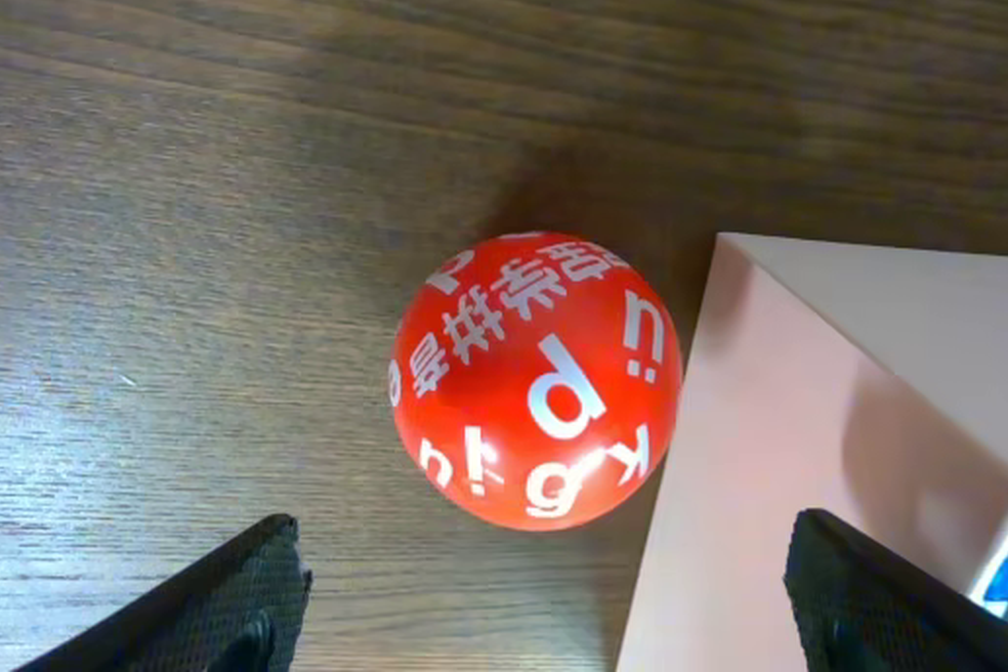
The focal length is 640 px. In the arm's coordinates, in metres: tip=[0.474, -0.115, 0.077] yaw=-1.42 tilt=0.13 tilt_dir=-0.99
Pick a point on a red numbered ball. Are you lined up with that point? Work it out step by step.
Red numbered ball: pixel (536, 362)
Spot straight below the gripper: (535, 470)
Offset right in the picture ≈ 0.001 m
Offset up in the picture ≈ 0.018 m
Picture right, in the arm's axes = (cos(yaw), sin(yaw)) = (cos(-1.42), sin(-1.42)) = (0.150, -0.989)
Picture up, in the arm's axes = (-sin(yaw), cos(yaw)) = (0.989, 0.150)
Move = offset right × picture right + offset up × picture up = 0.001 × (0.150, -0.989) + 0.018 × (0.989, 0.150) = (0.018, 0.002) m
Target = tip + move = (0.474, -0.115) + (0.018, 0.002) = (0.492, -0.113) m
Distance to move = √(0.018² + 0.002²) = 0.018 m
Lined up (within 0.02 m)? 0.018 < 0.02, so yes
